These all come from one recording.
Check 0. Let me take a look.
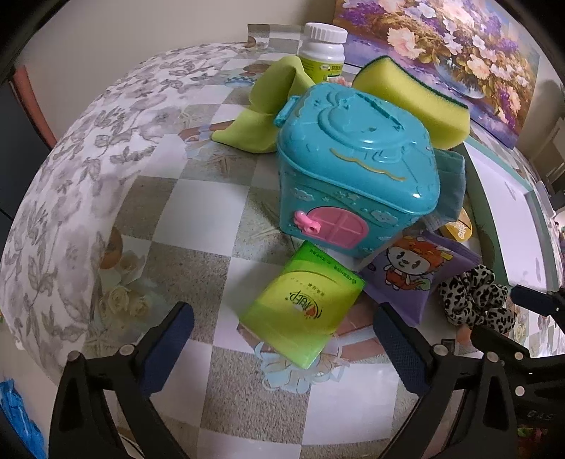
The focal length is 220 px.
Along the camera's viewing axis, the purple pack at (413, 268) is 11.2 centimeters out.
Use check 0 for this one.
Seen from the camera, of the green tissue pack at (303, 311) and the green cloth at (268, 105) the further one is the green cloth.
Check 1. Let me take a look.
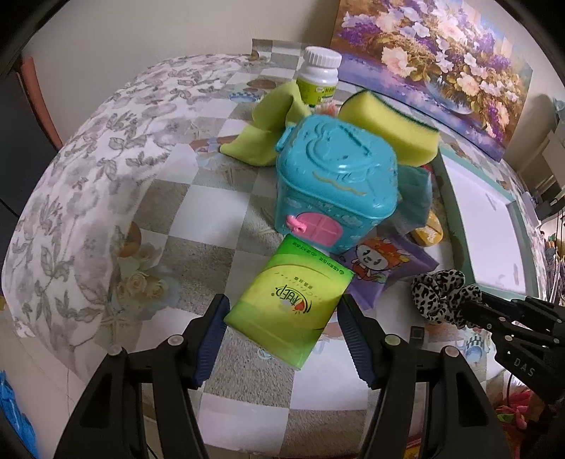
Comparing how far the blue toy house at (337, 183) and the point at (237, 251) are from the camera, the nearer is the blue toy house at (337, 183).
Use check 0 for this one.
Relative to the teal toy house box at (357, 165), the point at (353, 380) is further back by 4.2 centimeters.
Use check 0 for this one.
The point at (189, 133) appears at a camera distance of 19.6 centimeters.
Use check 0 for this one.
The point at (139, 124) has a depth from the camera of 20.7 centimeters.
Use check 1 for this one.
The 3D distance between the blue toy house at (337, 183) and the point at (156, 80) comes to 49.9 centimeters.
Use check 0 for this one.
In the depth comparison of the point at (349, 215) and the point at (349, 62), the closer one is the point at (349, 215).
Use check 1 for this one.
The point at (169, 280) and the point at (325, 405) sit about 16.7 centimeters from each other.
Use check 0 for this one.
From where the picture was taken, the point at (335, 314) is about 11.3 centimeters away.
